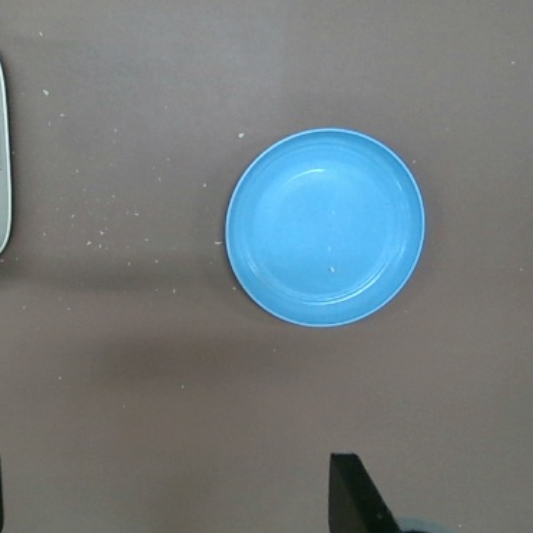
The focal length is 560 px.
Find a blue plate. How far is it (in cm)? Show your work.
Position in the image: (327, 207)
Edges: (227, 227), (424, 227)
Apparent span = 424 - 227 = 197 px
Actual span: about 19.7 cm
Distance from the camera = focal length * actual span / apparent span = 560 * 19.7 / 197 = 56.0 cm
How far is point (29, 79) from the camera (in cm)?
53.9
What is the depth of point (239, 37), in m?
0.54
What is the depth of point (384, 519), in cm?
11.5
